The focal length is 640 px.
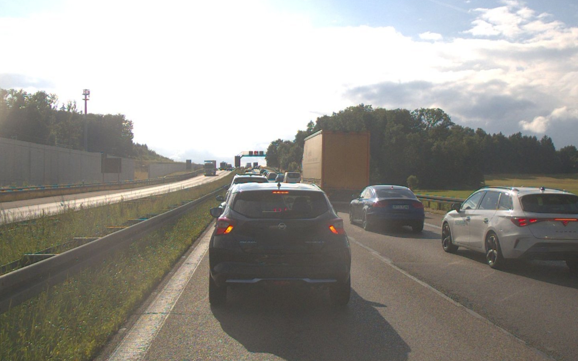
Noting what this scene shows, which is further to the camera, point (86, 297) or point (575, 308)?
point (575, 308)

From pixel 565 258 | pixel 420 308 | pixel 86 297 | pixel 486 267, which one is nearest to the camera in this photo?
pixel 86 297

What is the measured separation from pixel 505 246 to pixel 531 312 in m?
3.90

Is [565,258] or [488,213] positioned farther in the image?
[488,213]

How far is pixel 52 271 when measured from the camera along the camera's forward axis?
648 centimetres

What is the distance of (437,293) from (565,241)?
10.8ft

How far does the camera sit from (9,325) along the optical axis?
17.9 ft

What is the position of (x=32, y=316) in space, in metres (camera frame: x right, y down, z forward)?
(-2.31, 1.17, 5.75)

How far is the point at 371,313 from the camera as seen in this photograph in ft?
24.4

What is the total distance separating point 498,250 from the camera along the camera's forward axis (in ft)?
37.9

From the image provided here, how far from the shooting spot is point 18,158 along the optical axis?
225ft

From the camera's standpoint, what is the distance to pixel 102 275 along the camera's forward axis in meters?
8.45

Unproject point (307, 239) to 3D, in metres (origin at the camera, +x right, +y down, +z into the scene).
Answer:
(0.22, 0.66, 7.60)

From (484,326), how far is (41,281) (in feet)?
14.8

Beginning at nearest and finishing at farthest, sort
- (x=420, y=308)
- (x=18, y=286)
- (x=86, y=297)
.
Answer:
1. (x=18, y=286)
2. (x=86, y=297)
3. (x=420, y=308)

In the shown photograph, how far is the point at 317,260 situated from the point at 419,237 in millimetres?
10870

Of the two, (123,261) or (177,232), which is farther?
(177,232)

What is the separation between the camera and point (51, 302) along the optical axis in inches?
217

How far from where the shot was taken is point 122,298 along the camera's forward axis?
25.7ft

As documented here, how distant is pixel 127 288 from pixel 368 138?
26.9 m

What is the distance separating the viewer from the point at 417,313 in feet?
24.6

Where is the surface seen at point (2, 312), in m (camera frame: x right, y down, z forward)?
(-2.20, 0.96, 4.91)

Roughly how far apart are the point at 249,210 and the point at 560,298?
4.35 m
